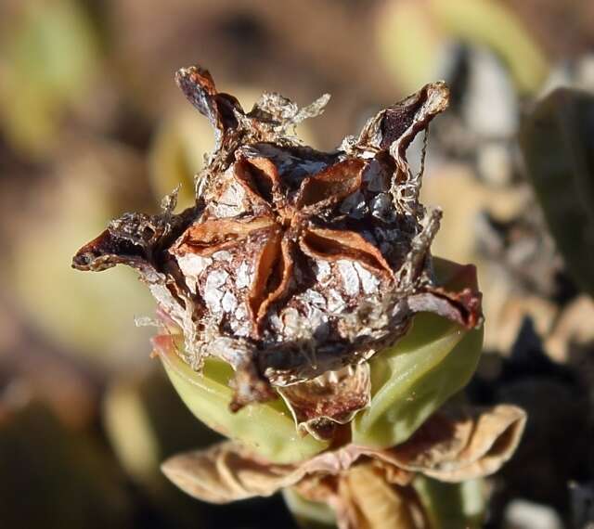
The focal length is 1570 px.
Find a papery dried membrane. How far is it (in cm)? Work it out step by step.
Position in the image: (399, 463)
Endpoints: (171, 480), (519, 438)
Size in the image = √((519 - 171)² + (480 - 438)²) = 351 px
Actual size ≈ 1.3 cm
Depth = focal length · actual size / size in the image = 1570 · 1.3 / 351 = 5.8 cm
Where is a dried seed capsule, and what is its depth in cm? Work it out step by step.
Position in the image: (293, 251)
Endpoints: (76, 267), (438, 223)
Size in the image = √((438 - 76)² + (267 - 223)²) = 365 px
Actual size ≈ 1.2 cm
Depth = focal length · actual size / size in the image = 1570 · 1.2 / 365 = 5.2 cm
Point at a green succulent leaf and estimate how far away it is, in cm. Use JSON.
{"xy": [417, 374], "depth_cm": 5.5}
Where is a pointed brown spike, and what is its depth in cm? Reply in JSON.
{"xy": [406, 118], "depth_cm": 5.5}
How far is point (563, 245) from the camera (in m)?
0.073
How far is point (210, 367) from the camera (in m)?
0.055
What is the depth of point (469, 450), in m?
0.060
